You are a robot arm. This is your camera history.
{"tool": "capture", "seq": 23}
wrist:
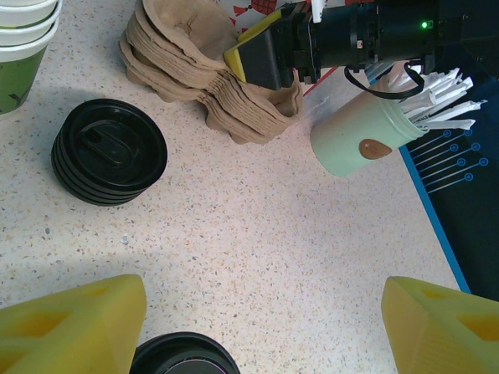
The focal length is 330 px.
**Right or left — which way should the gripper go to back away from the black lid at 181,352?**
Right.

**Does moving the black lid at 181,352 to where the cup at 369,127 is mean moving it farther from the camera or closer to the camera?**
Farther.

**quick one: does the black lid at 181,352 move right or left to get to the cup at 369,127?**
Right.

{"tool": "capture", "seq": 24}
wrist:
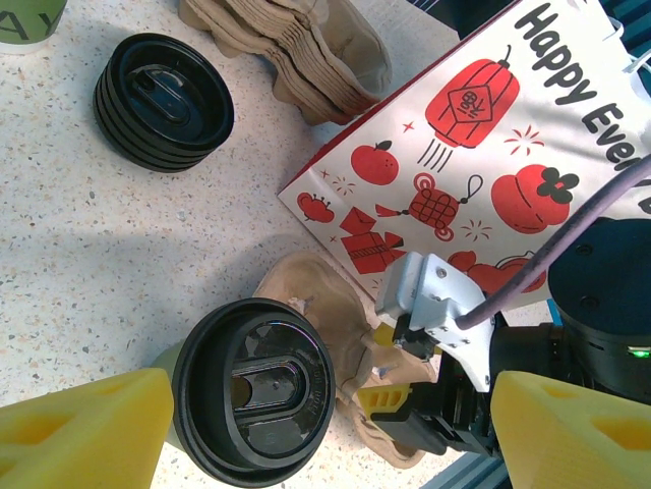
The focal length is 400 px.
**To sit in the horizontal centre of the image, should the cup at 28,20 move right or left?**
Right.

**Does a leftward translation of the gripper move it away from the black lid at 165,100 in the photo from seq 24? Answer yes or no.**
No.

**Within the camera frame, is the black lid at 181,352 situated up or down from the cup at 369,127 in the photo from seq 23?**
Down.

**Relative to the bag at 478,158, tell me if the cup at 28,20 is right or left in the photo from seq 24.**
Left.

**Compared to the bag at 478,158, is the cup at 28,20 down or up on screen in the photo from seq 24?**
Up.

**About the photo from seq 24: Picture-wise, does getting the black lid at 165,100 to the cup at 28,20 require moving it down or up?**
Up.

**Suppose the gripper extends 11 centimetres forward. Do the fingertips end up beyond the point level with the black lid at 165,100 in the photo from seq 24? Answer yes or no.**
No.

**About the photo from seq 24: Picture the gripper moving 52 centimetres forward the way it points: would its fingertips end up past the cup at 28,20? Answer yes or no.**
Yes.

